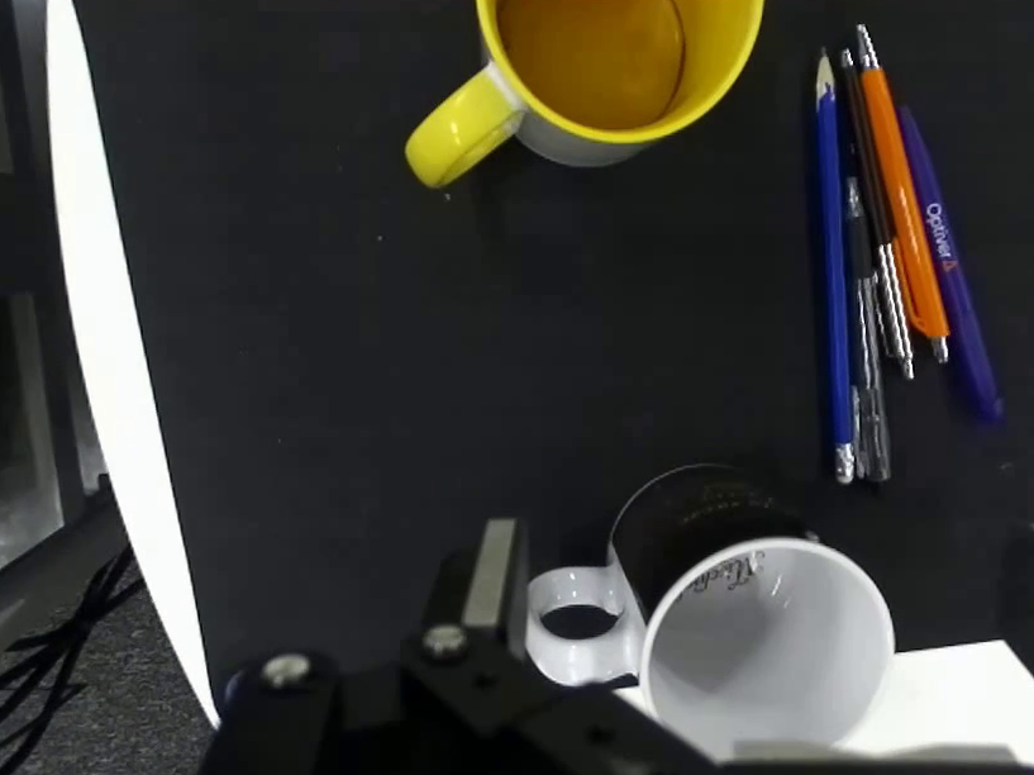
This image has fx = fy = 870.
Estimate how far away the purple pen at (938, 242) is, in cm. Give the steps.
True size ~ 14.0 cm
Opposite edges: (899, 108), (991, 422)
Size in pixels = sqrt((991 - 899)**2 + (422 - 108)**2) = 327 px
Depth = focal length * true size / size in pixels = 870 * 14.0 / 327 = 37.2 cm
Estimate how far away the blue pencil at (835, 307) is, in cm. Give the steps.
True size ~ 17.8 cm
Opposite edges: (824, 51), (844, 482)
Size in pixels = sqrt((844 - 824)**2 + (482 - 51)**2) = 431 px
Depth = focal length * true size / size in pixels = 870 * 17.8 / 431 = 35.9 cm
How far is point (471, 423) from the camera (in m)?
0.365
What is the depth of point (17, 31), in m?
0.720
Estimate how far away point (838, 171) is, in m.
0.353
